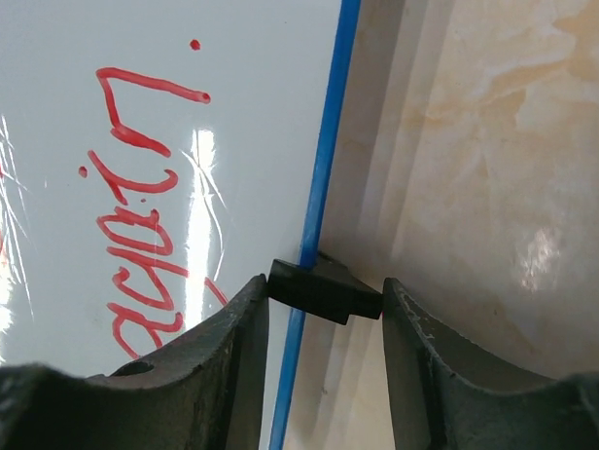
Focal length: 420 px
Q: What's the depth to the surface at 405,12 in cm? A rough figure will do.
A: 15 centimeters
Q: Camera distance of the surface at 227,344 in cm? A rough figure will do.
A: 9 centimeters
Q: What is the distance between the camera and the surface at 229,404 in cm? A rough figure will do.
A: 7 centimeters
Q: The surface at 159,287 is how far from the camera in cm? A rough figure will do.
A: 17 centimeters
